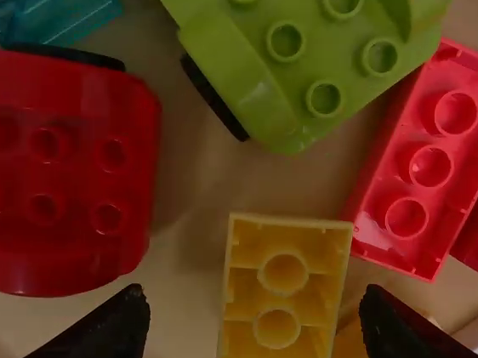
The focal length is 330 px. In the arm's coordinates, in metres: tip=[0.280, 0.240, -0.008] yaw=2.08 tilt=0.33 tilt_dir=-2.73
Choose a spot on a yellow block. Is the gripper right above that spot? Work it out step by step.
Yellow block: pixel (282, 275)
Where the gripper would land: (253, 304)
Offset right in the picture: about 0.009 m
Offset up in the picture: about 0.010 m
Picture right, in the arm's axes = (cos(yaw), sin(yaw)) = (cos(2.08), sin(2.08)) = (-0.487, 0.873)
Picture up, in the arm's axes = (-sin(yaw), cos(yaw)) = (-0.873, -0.487)
Move = offset right * picture right + offset up * picture up = 0.009 * (-0.487, 0.873) + 0.010 * (-0.873, -0.487) = (-0.013, 0.003) m
New position = tip + move = (0.280, 0.240) + (-0.013, 0.003) = (0.267, 0.243) m
Distance to move = sqrt((-0.013)^2 + 0.003^2) = 0.013 m
Lined up (within 0.02 m)? 0.013 < 0.02, so yes
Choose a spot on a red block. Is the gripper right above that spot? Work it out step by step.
Red block: pixel (430, 163)
Where the gripper would land: (253, 304)
Offset right in the picture: about 0.055 m
Offset up in the picture: about 0.039 m
Picture right, in the arm's axes = (cos(yaw), sin(yaw)) = (cos(2.08), sin(2.08)) = (-0.487, 0.873)
Picture up, in the arm's axes = (-sin(yaw), cos(yaw)) = (-0.873, -0.487)
Move = offset right * picture right + offset up * picture up = 0.055 * (-0.487, 0.873) + 0.039 * (-0.873, -0.487) = (-0.061, 0.029) m
New position = tip + move = (0.280, 0.240) + (-0.061, 0.029) = (0.219, 0.269) m
Distance to move = sqrt((-0.061)^2 + 0.029^2) = 0.068 m
Lined up (within 0.02 m)? 0.068 >= 0.02, so no
